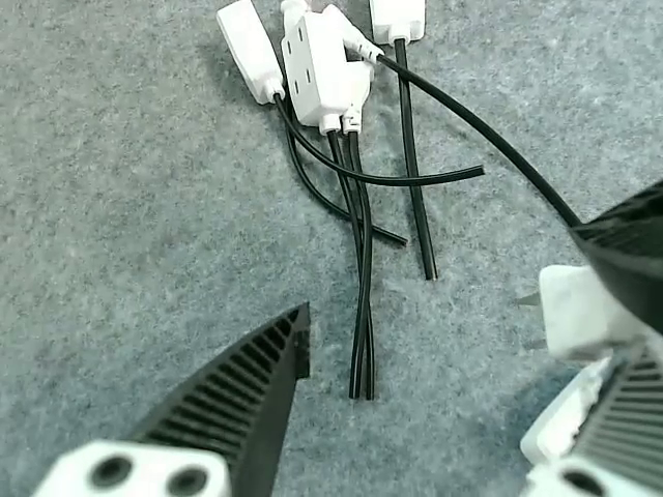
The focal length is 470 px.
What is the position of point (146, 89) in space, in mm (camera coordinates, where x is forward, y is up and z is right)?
(274, 93, -107)

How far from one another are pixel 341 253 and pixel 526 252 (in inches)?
3.28

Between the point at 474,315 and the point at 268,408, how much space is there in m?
0.131

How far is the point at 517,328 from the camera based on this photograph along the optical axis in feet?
0.655

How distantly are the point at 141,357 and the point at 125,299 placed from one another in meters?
0.031

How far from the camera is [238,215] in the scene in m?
0.238

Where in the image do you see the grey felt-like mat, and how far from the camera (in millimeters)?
[124, 207], 251 millimeters

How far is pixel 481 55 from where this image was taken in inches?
9.64

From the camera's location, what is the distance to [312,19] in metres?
0.222

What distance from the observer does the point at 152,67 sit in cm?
27.9

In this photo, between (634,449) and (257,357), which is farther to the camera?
(257,357)

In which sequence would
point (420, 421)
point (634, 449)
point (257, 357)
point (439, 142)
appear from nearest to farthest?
point (634, 449)
point (257, 357)
point (420, 421)
point (439, 142)

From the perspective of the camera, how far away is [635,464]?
75 millimetres

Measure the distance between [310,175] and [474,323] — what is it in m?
0.107

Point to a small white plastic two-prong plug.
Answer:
(576, 310)

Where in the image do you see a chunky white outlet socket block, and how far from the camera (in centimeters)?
(310,61), 22.1 centimeters

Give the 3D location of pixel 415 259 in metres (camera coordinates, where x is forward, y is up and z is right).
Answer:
(0.216, -0.005, 0.040)

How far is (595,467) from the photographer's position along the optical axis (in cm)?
6.9

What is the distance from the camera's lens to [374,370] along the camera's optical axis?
0.203 metres

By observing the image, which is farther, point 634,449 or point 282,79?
point 282,79
